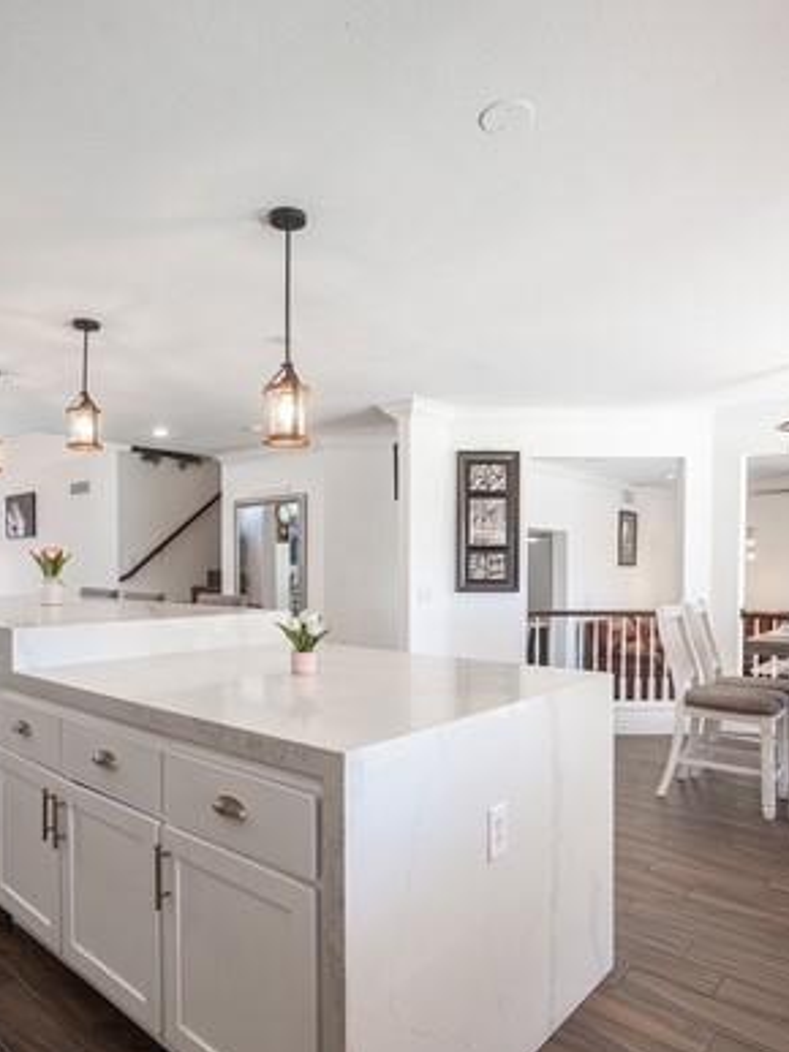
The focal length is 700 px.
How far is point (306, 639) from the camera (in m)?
2.234
